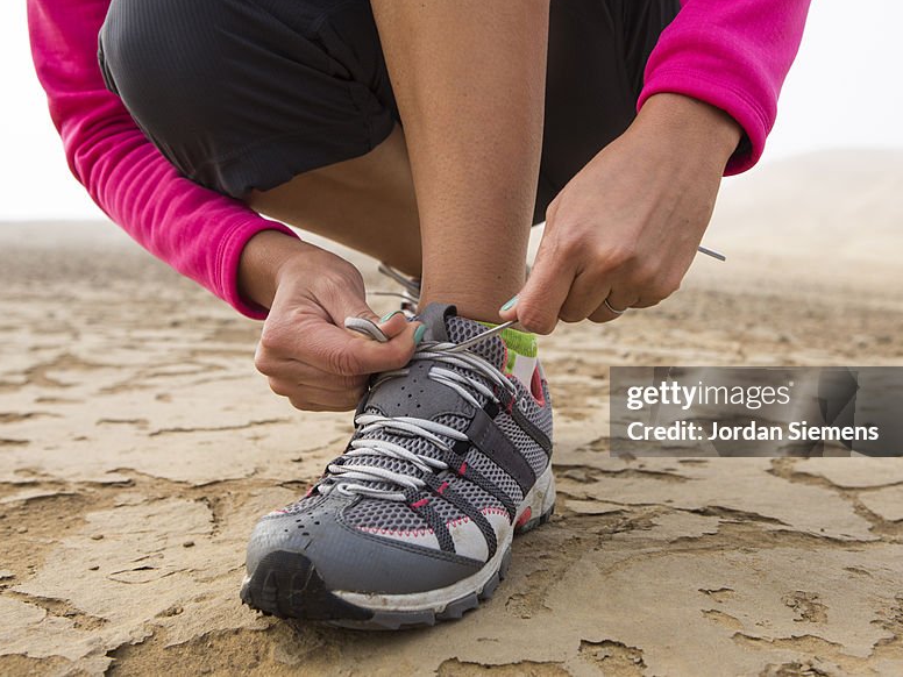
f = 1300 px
The rubber sole sits 54cm from the camera.
The gray and white sneaker sits 59cm from the camera.
Side to side, the width of the gray and white sneaker is about 9cm.
The distance of the gray and white sneaker near [417, 490] from the rubber sole near [320, 605] is about 7cm.
